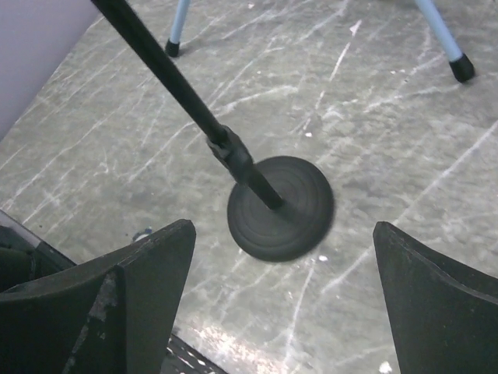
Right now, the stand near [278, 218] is 19.6 cm from the gripper tips.
